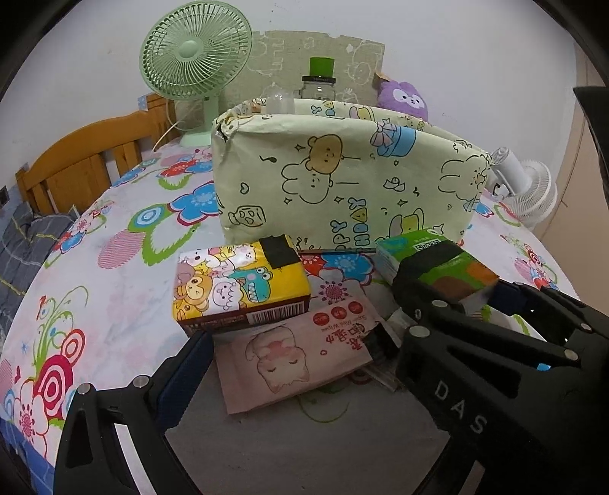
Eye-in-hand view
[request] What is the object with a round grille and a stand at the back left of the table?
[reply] It is an electric fan.
[request] Quick check: how far is the point at (457, 301) from the yellow cartoon tissue pack at (236, 286) in cm? Return JSON.
[reply] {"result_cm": 11.0}
[request] So how far away from us is the yellow cartoon tissue pack at (236, 286) in this picture in cm? Return JSON.
[reply] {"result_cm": 11.7}
[request] camera to the point at (307, 323) distance pls
Give it in cm. Return JSON.
[reply] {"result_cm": 11.8}
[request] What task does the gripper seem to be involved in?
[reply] It seems to be handling or sorting small packages on a table.
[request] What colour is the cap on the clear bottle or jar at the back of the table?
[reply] The cap is green.
[request] Distance of the point at (227, 434) from the lens in cm? Return JSON.
[reply] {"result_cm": 8.3}
